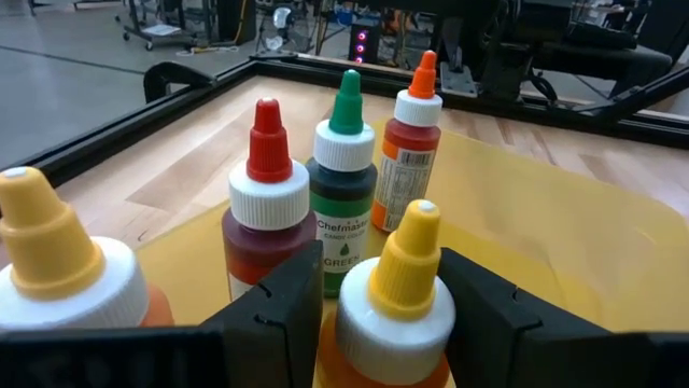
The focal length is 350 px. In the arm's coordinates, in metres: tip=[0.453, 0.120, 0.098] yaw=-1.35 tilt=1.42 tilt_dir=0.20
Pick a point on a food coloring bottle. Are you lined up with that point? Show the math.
Food coloring bottle: pixel (412, 133)
Where the gripper would land, going straight down: below the picture
Offset right in the picture ≈ 0.027 m
Offset up in the picture ≈ 0.111 m
Picture right, in the arm's axes = (cos(yaw), sin(yaw)) = (cos(-1.35), sin(-1.35)) = (0.219, -0.976)
Picture up, in the arm's axes = (-sin(yaw), cos(yaw)) = (0.976, 0.219)
Move = offset right * picture right + offset up * picture up = 0.027 * (0.219, -0.976) + 0.111 * (0.976, 0.219) = (0.114, -0.002) m
Target = tip + move = (0.453, 0.120) + (0.114, -0.002) = (0.567, 0.118) m
Length of the move = sqrt(0.114^2 + (-0.002)^2) = 0.114 m
Lined up (within 0.02 m)? 0.114 >= 0.02, so no
